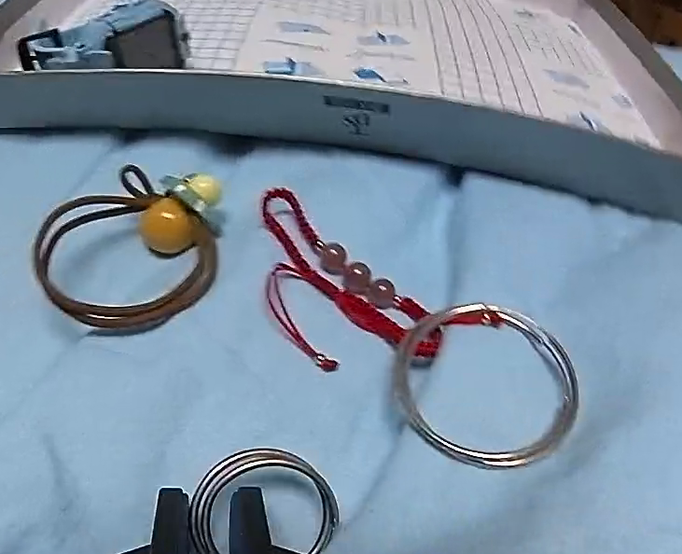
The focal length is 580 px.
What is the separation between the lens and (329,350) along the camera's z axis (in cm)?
13.3

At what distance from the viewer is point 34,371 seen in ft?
0.393

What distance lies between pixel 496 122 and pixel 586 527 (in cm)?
14.7

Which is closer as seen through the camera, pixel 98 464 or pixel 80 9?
pixel 98 464

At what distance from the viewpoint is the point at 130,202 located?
178 mm

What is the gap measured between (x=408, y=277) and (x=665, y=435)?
8.1cm

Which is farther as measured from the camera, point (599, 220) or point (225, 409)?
point (599, 220)

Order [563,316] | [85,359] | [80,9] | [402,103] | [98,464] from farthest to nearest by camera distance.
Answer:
[80,9]
[402,103]
[563,316]
[85,359]
[98,464]

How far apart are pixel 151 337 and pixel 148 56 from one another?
14.3 cm

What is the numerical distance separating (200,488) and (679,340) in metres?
0.132

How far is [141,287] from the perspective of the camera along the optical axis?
0.150 meters

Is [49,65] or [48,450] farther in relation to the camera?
[49,65]

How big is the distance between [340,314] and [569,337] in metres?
0.060

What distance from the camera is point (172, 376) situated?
0.122 meters

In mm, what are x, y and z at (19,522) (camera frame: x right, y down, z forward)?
(-59, 46, 88)

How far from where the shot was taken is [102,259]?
161 mm

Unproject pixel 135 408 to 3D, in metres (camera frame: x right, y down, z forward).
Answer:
(-0.043, 0.027, 0.113)

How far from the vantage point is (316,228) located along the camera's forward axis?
0.176 metres

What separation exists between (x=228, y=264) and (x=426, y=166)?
0.099m

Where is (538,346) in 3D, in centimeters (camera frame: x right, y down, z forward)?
(5.0, 1.5, 13.6)

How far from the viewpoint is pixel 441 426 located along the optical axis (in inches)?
4.48

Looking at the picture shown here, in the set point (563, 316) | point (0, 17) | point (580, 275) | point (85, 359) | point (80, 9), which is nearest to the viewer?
point (85, 359)

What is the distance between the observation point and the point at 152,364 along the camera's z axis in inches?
4.89
